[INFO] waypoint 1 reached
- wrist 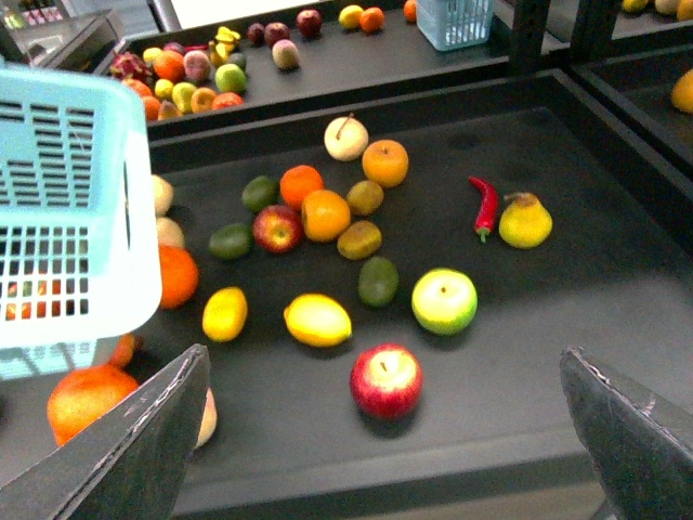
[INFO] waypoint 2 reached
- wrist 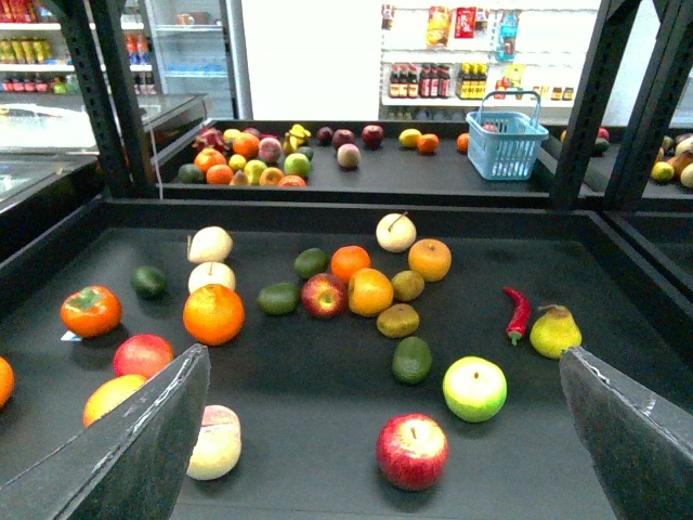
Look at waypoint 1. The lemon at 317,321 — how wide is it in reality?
about 7.9 cm
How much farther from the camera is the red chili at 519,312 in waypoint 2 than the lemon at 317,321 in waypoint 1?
19.6 cm
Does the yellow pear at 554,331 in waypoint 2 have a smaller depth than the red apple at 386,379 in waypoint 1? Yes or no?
no
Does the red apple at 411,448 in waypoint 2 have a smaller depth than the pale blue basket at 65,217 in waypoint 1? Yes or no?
yes
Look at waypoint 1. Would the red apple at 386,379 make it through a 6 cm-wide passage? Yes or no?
no
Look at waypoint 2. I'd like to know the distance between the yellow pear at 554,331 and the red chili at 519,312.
about 8.8 cm
